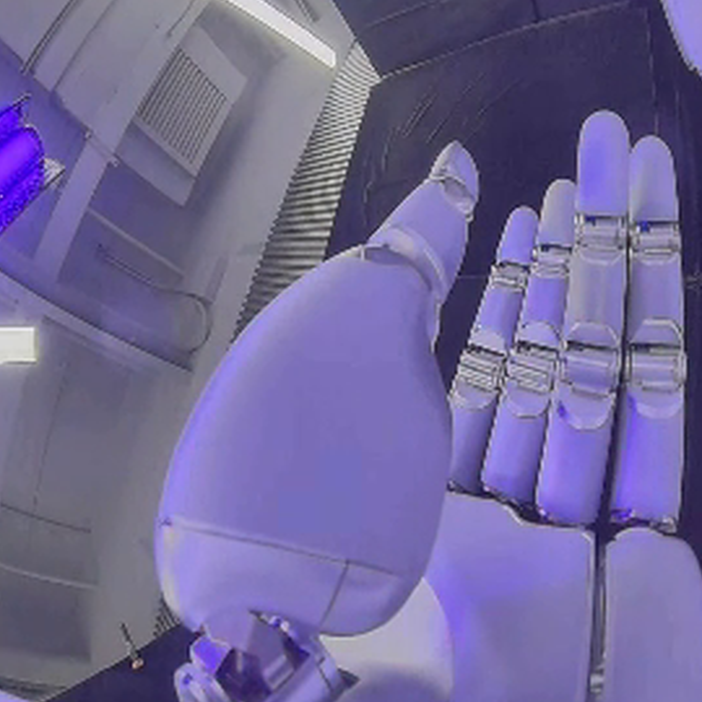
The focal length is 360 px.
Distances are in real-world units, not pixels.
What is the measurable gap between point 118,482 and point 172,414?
1.477 feet

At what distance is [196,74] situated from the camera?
1.764 m

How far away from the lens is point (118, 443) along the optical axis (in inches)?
68.90

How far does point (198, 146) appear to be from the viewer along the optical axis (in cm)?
186.6

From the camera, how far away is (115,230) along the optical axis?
1.642 m

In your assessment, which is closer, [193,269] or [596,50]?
[596,50]

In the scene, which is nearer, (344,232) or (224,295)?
(344,232)

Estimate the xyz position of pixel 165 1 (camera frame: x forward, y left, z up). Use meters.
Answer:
(1.474, 1.141, 1.517)

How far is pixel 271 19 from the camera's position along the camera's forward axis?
1543mm

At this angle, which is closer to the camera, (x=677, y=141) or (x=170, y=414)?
(x=677, y=141)

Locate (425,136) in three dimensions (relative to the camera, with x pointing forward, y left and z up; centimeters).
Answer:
(107.9, -24.1, 58.1)

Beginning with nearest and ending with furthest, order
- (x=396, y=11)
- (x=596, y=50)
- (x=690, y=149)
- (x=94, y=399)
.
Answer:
(x=690, y=149) → (x=596, y=50) → (x=396, y=11) → (x=94, y=399)

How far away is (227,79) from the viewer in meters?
1.875

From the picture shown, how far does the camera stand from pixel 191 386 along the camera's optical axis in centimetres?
194.6

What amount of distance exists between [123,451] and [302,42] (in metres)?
2.074

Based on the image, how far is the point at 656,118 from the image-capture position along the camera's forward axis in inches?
22.91

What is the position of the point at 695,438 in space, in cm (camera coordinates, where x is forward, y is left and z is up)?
(46.4, -64.6, -16.5)

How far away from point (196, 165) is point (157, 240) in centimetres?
42.5

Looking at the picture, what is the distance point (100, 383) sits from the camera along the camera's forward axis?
5.508 ft

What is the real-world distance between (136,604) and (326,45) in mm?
2849

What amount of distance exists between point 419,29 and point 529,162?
2.188ft

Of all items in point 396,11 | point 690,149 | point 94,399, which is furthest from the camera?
point 94,399

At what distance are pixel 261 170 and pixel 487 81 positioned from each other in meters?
1.457
